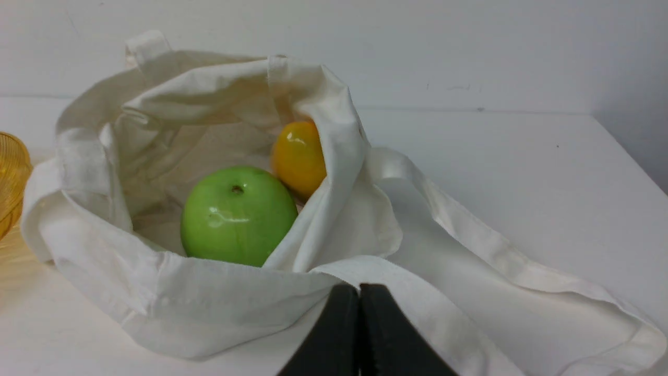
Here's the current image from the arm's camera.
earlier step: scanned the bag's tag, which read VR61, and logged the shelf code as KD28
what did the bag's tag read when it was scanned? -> the bag's tag read VR61.
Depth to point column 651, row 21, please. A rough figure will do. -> Approximately 516 mm.
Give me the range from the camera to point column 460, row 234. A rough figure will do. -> Depth: 369 mm.
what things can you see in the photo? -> white cloth bag, green apple, orange fruit, yellowish object at the left edge, dark gripper
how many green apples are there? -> one
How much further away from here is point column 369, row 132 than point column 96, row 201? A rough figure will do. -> 228 mm farther.
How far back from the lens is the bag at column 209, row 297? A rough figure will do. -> Approximately 259 mm.
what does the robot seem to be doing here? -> packing or unpacking a cloth bag
